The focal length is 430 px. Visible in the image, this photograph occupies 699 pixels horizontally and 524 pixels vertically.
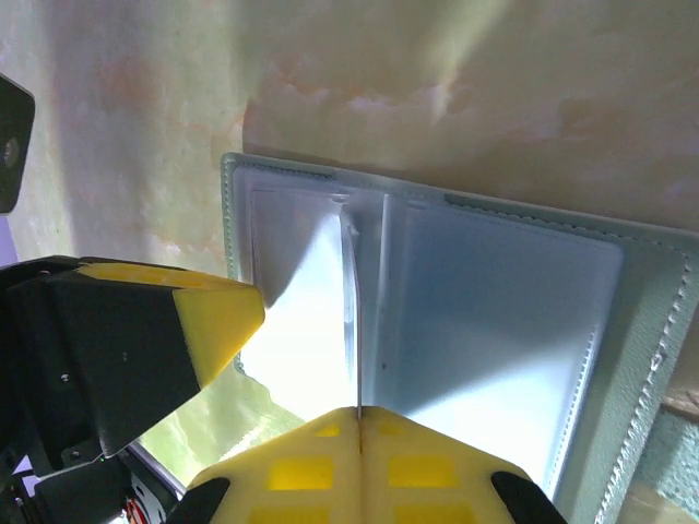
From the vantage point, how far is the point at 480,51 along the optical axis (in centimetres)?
10.5

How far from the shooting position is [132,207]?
25.6 cm

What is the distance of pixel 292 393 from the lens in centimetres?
18.8

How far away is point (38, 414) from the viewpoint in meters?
0.130

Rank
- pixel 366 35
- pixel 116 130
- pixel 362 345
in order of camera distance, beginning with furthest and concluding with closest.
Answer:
1. pixel 116 130
2. pixel 362 345
3. pixel 366 35

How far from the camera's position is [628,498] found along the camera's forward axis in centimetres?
10.6

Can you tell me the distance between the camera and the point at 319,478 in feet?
0.233

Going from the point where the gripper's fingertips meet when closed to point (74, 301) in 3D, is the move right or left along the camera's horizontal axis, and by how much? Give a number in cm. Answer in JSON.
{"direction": "left", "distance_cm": 8.4}

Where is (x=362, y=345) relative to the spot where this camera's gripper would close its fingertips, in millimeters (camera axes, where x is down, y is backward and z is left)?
(-7, -56, -2)

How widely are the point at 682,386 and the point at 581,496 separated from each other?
1.65 inches

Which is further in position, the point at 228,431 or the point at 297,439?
the point at 228,431

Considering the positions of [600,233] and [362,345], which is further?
[362,345]

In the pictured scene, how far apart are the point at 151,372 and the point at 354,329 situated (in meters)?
0.068

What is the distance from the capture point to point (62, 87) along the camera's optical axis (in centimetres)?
28.3

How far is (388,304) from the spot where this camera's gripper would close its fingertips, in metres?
0.052

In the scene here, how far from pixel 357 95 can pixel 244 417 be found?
178 millimetres

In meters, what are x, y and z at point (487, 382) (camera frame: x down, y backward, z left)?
(0.034, -0.122, -0.039)

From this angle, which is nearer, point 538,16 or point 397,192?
point 538,16

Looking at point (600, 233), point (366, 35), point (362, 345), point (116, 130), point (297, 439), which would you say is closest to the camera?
point (297, 439)

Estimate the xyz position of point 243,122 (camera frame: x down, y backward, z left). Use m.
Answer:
(-0.056, -0.170, 0.044)

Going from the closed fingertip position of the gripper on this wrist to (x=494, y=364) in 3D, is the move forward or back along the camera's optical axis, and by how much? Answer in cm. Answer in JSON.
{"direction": "forward", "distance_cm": 2.6}

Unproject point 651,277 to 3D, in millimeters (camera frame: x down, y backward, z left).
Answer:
(3, -91, -64)

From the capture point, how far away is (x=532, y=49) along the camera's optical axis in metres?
0.097

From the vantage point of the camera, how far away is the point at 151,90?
0.209m

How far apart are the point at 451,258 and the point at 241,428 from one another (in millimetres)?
173

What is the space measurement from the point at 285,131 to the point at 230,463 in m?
0.119

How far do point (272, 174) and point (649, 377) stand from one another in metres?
0.132
